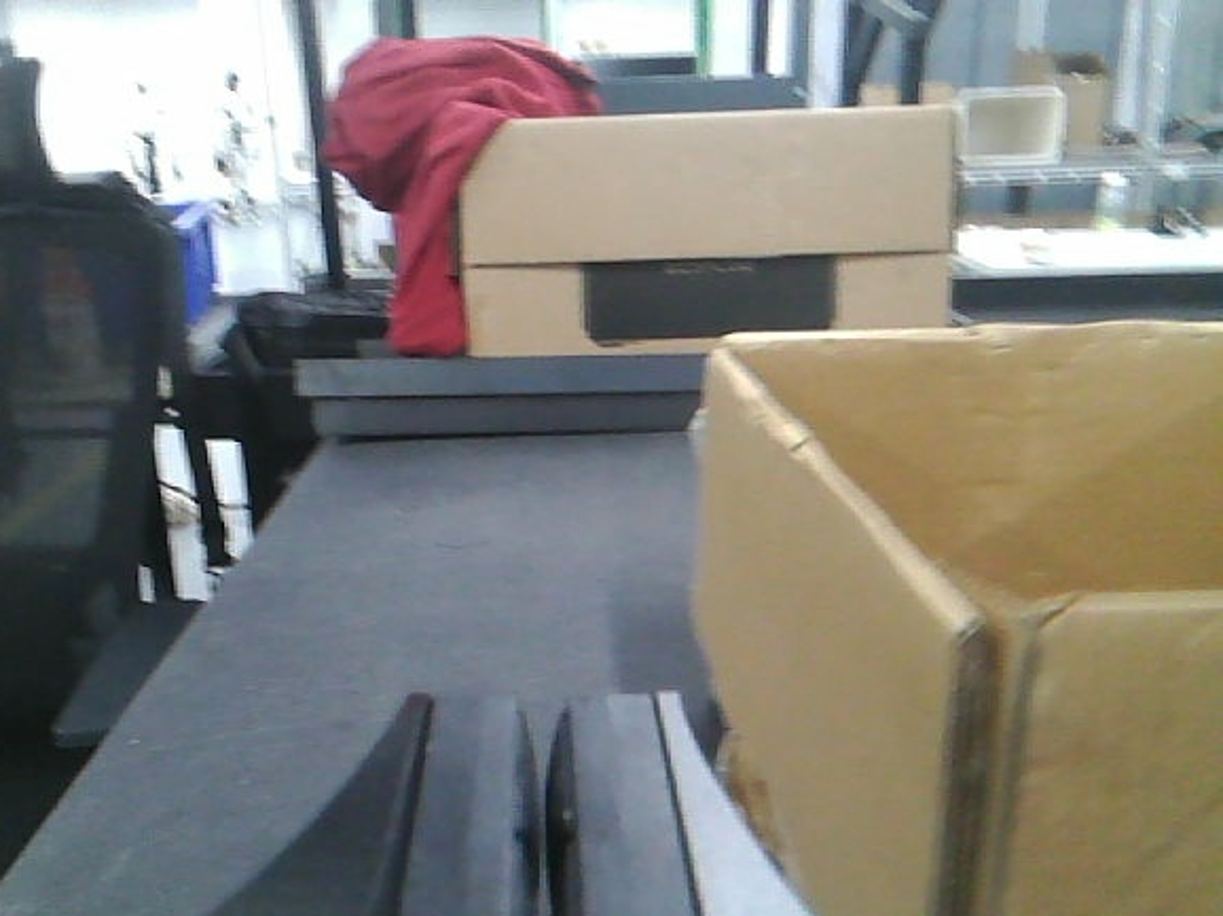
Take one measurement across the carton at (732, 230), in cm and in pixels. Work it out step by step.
Physical span ≈ 44.6 cm
Endpoints: (459, 241), (950, 222)
Span in pixels = √((950 - 459)² + (241 - 222)²) = 491 px
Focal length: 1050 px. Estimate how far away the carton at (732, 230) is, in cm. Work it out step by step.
Distance from the camera = focal length × physical span / span in pixels = 1050 × 44.6 / 491 = 95.4 cm
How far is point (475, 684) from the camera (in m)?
0.59
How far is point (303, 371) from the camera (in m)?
0.96
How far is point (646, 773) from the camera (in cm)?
9.1
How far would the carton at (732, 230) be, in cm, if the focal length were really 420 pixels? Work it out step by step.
Distance from the camera = focal length × physical span / span in pixels = 420 × 44.6 / 491 = 38.2 cm
